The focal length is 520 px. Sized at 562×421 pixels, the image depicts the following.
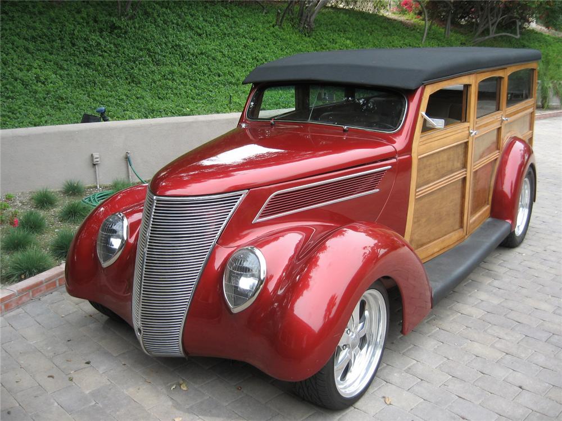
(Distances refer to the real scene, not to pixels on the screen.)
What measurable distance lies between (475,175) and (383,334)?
1.86 metres

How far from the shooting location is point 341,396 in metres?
2.74

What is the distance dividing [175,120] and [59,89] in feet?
7.98

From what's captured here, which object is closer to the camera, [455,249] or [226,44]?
[455,249]

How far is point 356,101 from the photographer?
3.62 meters

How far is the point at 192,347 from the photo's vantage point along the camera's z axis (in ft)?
9.04

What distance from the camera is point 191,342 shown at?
8.97 feet

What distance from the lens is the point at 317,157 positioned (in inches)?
119

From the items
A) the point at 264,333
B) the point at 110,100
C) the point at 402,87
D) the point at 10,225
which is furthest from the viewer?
the point at 110,100

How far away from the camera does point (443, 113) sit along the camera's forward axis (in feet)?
13.1

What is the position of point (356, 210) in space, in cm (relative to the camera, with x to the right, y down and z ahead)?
(47, 0, 322)

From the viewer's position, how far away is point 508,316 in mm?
3803

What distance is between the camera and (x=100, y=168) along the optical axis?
6441 mm

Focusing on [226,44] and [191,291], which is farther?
[226,44]

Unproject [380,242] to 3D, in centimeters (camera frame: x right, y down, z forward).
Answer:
(54, 18, 284)

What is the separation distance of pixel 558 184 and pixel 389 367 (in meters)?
5.46

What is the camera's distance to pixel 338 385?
2.81m

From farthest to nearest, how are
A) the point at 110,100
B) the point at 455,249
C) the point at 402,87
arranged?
the point at 110,100
the point at 455,249
the point at 402,87

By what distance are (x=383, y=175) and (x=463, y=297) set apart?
1448 mm

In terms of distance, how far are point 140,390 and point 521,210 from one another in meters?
4.05

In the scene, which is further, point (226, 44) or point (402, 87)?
point (226, 44)

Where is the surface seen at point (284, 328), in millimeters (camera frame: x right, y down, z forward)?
(14, 553, 2424)

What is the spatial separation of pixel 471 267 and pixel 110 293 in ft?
8.35
